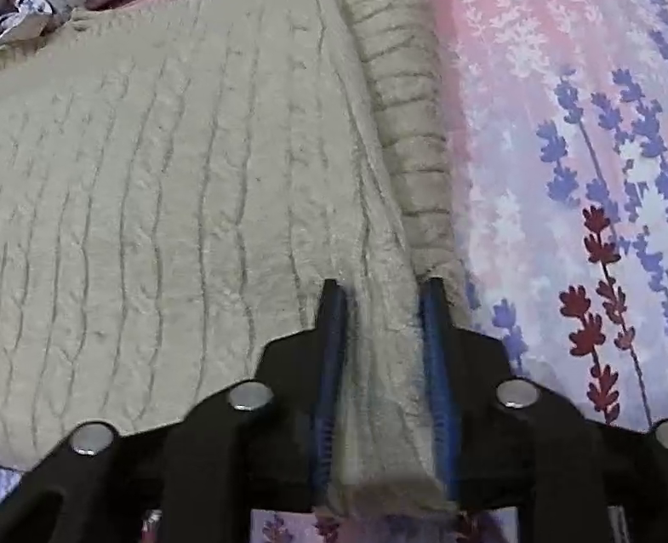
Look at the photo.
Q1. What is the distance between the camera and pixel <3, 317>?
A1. Roughly 157 millimetres.

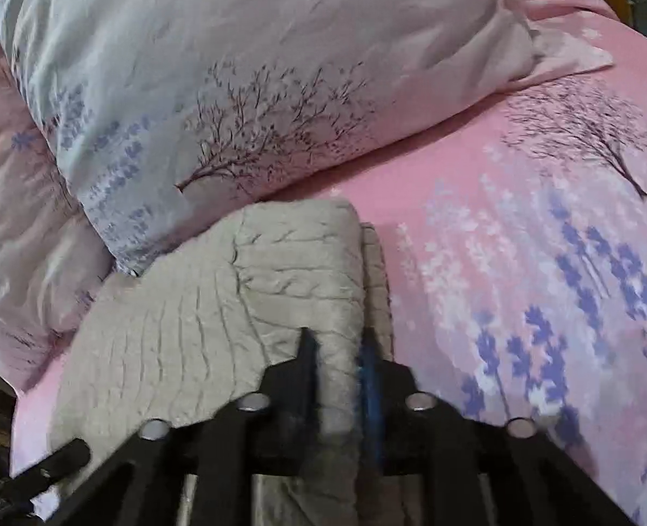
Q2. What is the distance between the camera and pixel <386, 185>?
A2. Roughly 198 millimetres.

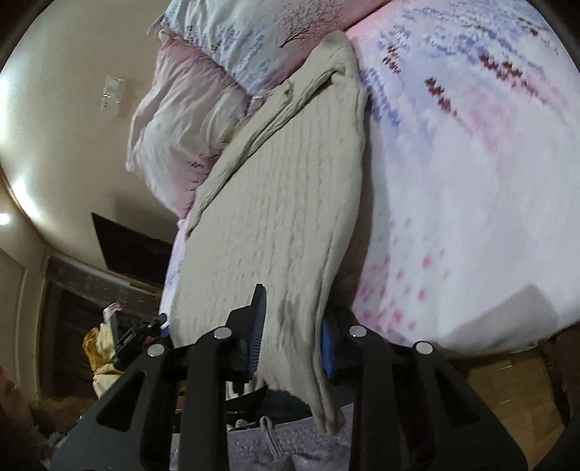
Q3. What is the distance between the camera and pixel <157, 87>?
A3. Roughly 401 millimetres.

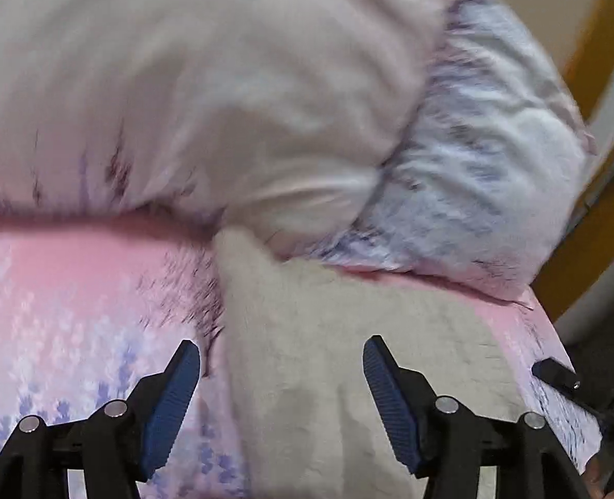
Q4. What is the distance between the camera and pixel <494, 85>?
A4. Roughly 293 millimetres.

